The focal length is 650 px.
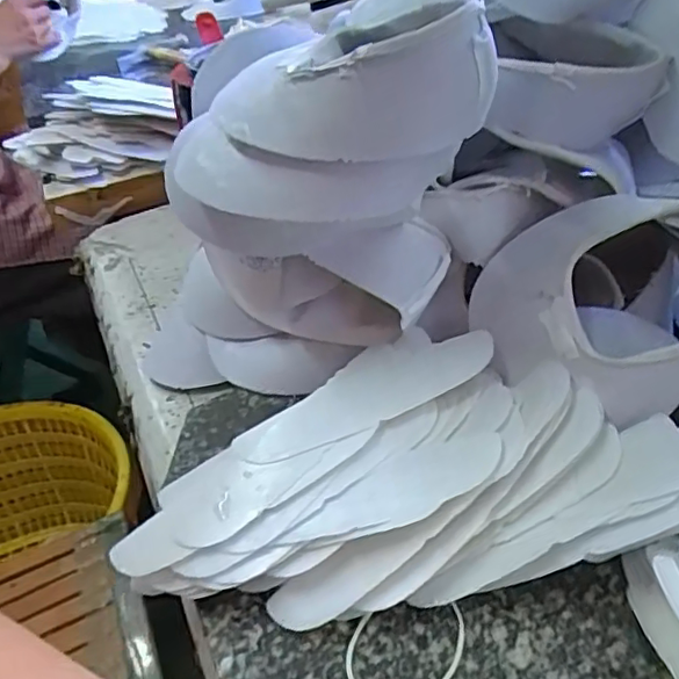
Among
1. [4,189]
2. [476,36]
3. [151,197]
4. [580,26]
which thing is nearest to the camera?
[476,36]

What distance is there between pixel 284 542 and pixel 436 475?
85 millimetres

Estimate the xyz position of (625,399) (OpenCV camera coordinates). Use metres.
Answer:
(0.149, 0.031, 0.328)

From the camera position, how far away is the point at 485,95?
0.308 meters

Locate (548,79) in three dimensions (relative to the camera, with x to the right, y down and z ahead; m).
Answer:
(0.121, -0.151, 0.361)

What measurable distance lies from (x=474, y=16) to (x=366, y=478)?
235mm

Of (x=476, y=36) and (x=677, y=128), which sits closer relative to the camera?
(x=476, y=36)

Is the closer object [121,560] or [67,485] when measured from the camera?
[121,560]

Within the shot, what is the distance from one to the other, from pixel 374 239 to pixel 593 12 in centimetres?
18.8

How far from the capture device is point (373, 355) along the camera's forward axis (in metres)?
0.407

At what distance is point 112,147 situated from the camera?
2.534 ft

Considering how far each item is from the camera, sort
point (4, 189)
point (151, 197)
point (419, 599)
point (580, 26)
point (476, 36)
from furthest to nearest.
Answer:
point (4, 189) > point (151, 197) > point (580, 26) > point (419, 599) > point (476, 36)

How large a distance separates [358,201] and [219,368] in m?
0.214

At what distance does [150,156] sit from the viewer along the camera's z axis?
0.756m

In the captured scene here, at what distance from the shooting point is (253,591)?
34.5 centimetres

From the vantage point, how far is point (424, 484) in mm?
335

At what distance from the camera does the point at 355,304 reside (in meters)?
0.423

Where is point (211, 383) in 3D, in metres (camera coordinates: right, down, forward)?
(-0.096, 0.033, 0.500)

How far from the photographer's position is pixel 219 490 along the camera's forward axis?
1.192ft

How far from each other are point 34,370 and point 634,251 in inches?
56.98

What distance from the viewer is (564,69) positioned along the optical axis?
346 mm

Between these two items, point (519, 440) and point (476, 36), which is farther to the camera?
point (519, 440)
